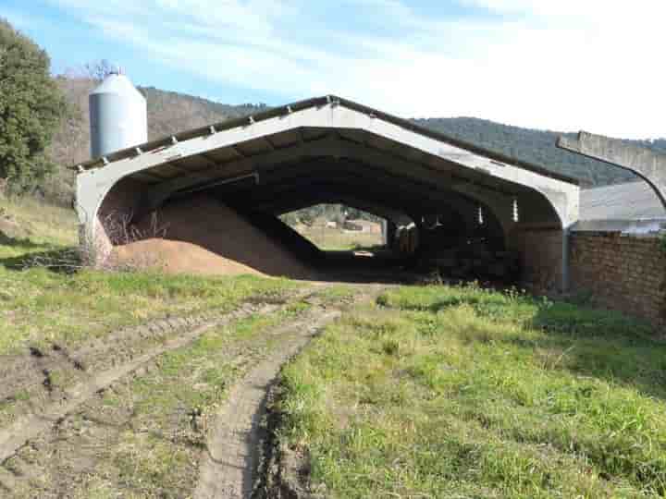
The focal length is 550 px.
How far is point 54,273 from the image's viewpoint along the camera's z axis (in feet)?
45.2

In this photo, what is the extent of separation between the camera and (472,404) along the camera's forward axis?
5.08 metres

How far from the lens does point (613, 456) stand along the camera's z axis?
3.91 m

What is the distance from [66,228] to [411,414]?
3274cm

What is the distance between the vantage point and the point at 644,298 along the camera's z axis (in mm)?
10008

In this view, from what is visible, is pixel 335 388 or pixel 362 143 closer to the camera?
pixel 335 388

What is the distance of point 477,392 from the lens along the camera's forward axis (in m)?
5.38

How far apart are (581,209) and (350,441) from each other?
1417 cm

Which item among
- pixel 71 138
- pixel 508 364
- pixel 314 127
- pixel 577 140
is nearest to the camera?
pixel 508 364

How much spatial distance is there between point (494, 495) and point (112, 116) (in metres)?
17.4

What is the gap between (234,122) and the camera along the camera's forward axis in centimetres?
1391

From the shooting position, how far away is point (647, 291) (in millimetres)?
9859

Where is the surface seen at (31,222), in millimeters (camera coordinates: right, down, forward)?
(-15942, -1445, 29141)

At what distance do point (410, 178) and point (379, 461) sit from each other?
53.1 feet

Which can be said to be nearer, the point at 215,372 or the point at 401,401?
the point at 401,401

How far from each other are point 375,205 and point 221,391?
26642mm

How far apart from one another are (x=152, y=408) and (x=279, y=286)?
7.47 metres

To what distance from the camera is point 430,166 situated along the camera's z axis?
16.7 m

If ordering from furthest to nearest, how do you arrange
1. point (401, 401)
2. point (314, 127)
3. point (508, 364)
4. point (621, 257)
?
point (314, 127), point (621, 257), point (508, 364), point (401, 401)

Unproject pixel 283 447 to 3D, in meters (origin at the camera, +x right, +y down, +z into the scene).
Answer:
(-0.39, 1.55, 4.30)

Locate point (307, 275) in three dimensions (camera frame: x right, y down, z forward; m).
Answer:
(-0.79, 0.82, 17.06)

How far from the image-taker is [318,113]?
14.0m

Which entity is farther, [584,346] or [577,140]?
[577,140]
